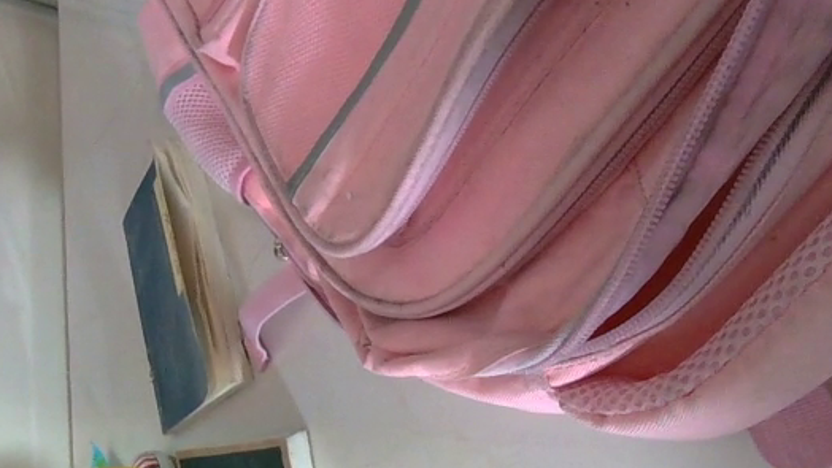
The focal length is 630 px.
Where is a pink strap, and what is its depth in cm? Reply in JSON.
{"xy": [283, 287], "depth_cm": 36.5}
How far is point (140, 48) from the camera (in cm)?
52.6
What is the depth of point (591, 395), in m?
0.177
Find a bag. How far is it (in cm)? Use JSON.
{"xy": [600, 161], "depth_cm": 16.3}
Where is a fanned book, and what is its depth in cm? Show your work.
Pixel: (188, 310)
Endpoints: (156, 148), (207, 405)
Apparent size = √((207 - 156)² + (405 - 148)²) = 262 px
Real size ≈ 18.9 cm
Depth = focal length × real size / apparent size = 630 × 18.9 / 262 = 45.4 cm
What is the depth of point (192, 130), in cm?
33.3
